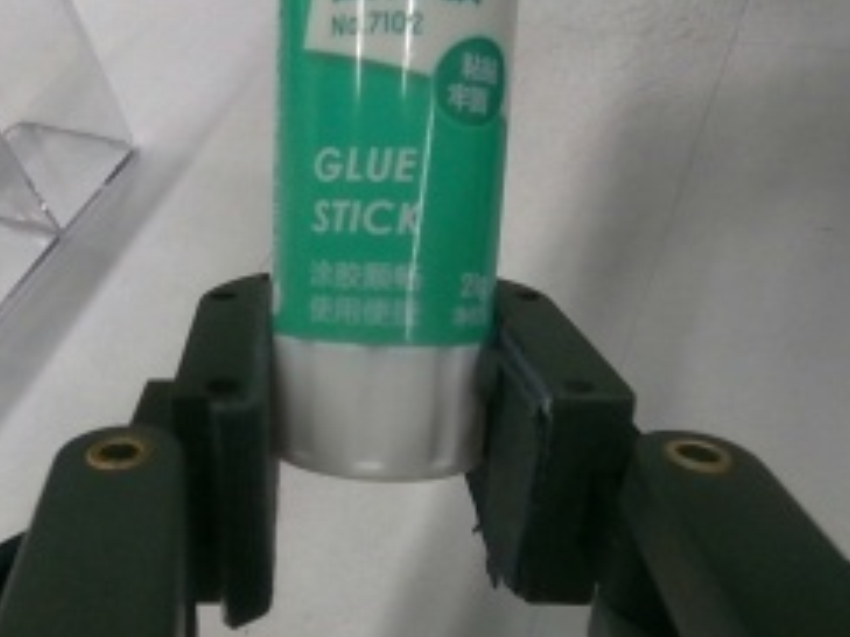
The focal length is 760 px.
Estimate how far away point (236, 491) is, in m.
0.08
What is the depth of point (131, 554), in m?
0.06
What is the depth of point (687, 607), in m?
0.07
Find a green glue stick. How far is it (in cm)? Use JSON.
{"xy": [393, 57], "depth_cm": 8.2}
